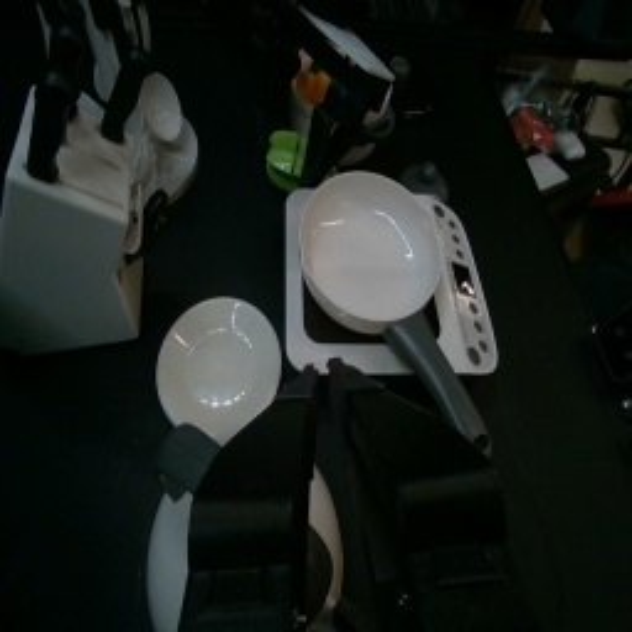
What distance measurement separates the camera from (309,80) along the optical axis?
443mm

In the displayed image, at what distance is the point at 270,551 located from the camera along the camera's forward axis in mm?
70

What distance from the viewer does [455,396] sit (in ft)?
1.055
